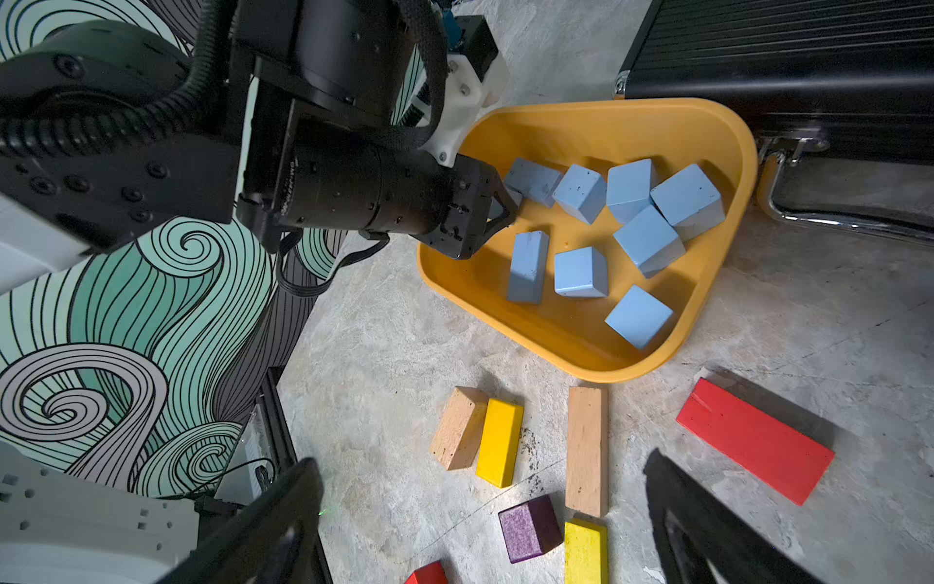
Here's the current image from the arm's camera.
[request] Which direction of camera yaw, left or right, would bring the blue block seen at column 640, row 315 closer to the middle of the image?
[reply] right
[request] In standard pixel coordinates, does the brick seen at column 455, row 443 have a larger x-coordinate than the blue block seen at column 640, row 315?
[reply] no
